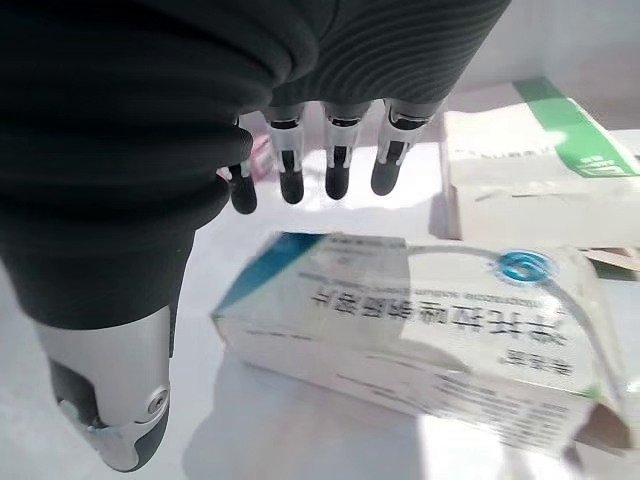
**Between the surface at (105, 434) and the surface at (64, 189), which is further from where the shot was taken?**
surface at (105, 434)

**please estimate depth for the surface at (141, 242)
(Unit: centimetres)**
4.8

**what depth is the surface at (18, 114) at
(Unit: centimetres)**
3.5

**the depth at the surface at (95, 81) (centimetres)?**
3.6

